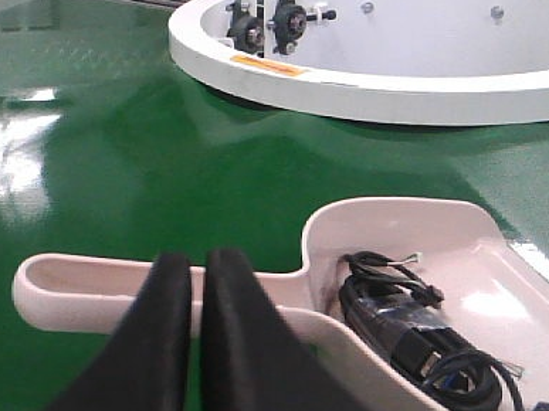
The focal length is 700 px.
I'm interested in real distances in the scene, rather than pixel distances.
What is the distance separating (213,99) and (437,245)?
12.60 inches

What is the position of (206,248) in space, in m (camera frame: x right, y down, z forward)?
(-0.044, 0.028, 0.452)

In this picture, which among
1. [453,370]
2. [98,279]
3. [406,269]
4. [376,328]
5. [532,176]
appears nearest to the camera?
[98,279]

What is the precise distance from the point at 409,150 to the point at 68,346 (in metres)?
0.329

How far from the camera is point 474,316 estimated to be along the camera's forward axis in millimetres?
395

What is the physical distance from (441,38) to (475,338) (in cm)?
84.5

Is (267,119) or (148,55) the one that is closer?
(267,119)

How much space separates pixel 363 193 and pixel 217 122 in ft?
0.579

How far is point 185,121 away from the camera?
63.9 cm

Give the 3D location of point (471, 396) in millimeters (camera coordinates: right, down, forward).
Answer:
(81, 78, 317)

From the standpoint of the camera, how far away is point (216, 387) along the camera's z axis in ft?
0.330

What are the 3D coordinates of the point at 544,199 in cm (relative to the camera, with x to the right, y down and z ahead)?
(18.6, -0.6, 51.7)

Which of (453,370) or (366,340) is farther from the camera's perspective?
(366,340)

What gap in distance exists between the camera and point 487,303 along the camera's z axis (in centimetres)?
40.6

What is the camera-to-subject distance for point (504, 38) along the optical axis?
1.101m

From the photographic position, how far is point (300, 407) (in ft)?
0.249

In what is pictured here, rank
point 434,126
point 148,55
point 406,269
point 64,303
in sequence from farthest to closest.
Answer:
point 148,55
point 434,126
point 406,269
point 64,303

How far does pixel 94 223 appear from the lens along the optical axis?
1.562ft

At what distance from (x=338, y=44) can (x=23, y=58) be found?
53.1cm

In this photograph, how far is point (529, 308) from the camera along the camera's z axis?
40.2 centimetres

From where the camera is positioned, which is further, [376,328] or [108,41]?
[108,41]

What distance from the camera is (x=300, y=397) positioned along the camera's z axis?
0.078m

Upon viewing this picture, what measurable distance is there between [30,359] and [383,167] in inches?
12.14
